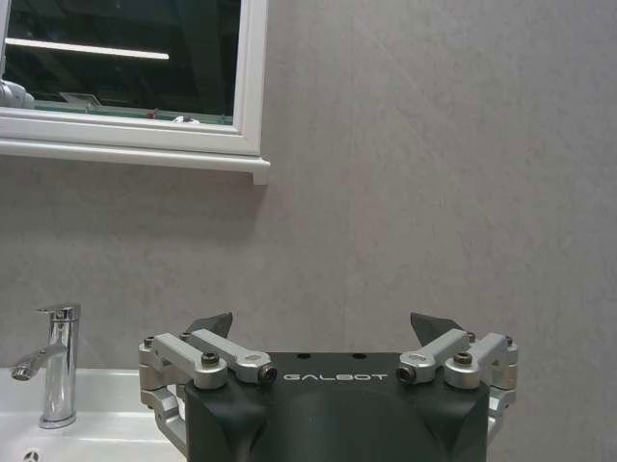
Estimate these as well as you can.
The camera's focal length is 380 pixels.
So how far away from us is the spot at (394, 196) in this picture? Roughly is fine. Depth: 78 cm.
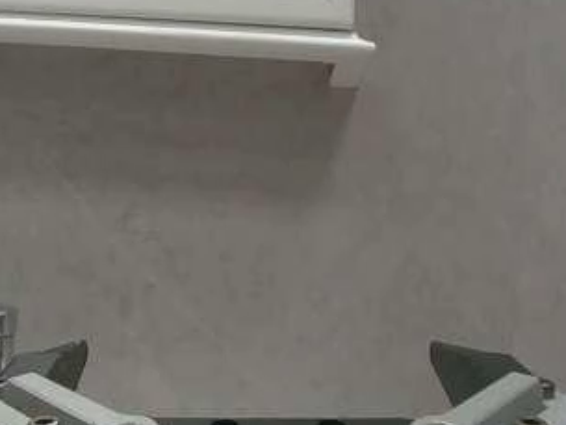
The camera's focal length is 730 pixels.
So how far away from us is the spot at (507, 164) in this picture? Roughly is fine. Depth: 73 cm.
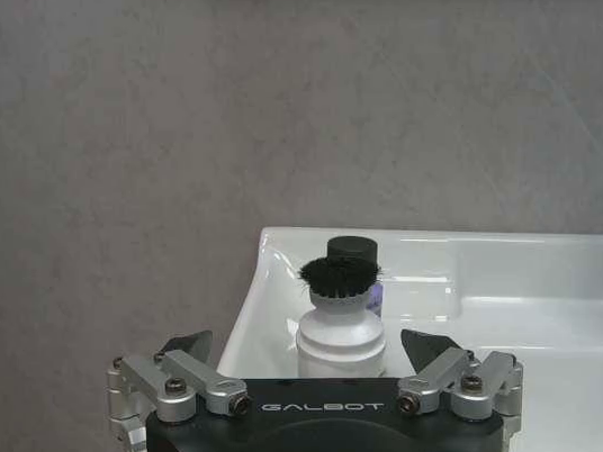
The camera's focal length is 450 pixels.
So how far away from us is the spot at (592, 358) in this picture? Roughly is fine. Depth: 41 cm.
